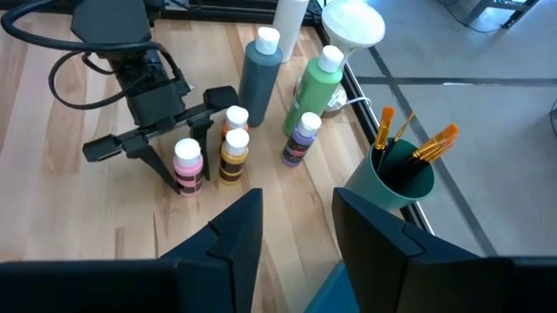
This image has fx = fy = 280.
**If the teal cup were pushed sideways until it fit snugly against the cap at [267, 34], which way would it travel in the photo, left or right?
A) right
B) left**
B) left

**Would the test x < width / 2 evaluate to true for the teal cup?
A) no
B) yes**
A) no

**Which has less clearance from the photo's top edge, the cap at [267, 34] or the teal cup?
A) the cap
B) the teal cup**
A) the cap

